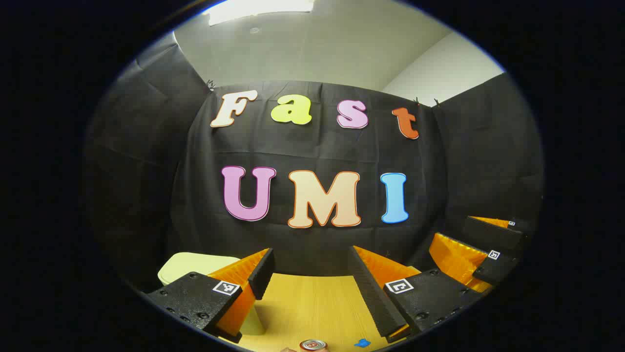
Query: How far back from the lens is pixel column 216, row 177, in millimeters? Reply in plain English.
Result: Looks like 700 millimeters.
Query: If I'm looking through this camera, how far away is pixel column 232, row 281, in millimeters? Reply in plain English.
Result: I'd say 71 millimeters.
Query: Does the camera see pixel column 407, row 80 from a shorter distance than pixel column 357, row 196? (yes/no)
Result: no
